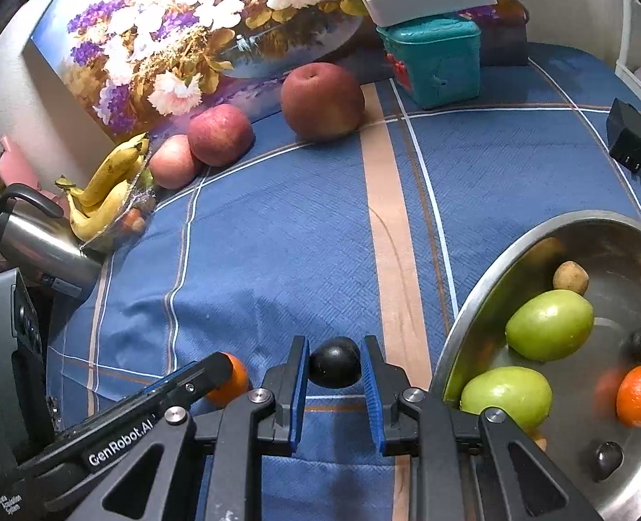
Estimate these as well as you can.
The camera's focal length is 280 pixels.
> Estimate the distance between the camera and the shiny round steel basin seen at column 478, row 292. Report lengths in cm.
12.1 cm
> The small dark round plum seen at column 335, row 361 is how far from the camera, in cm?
11.4 cm
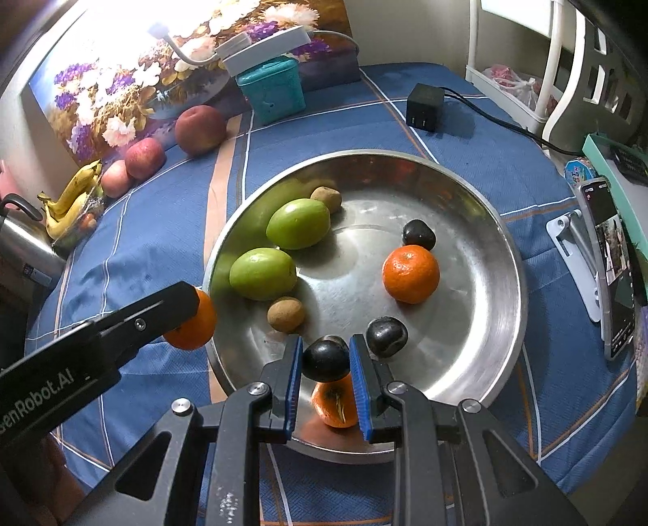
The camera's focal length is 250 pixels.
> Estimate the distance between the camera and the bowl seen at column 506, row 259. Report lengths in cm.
14.3 cm
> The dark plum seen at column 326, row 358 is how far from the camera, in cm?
11.9 cm
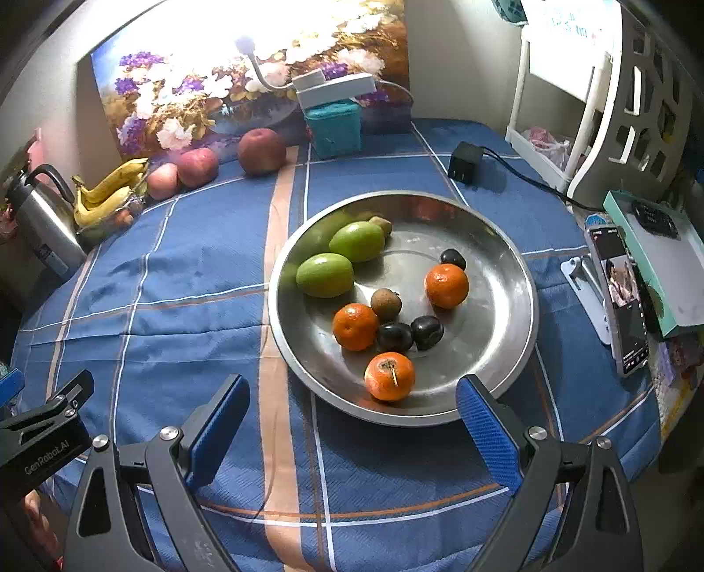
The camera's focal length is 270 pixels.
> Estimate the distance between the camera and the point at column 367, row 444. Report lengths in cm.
18.3 cm
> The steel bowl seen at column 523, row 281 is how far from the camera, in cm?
21.3 cm
